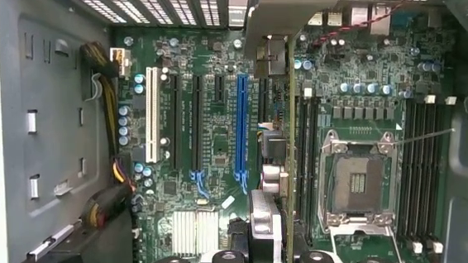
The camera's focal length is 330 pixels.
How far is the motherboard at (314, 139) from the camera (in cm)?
31.7
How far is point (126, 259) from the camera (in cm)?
28.1
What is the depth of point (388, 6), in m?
0.277
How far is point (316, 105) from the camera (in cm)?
30.3
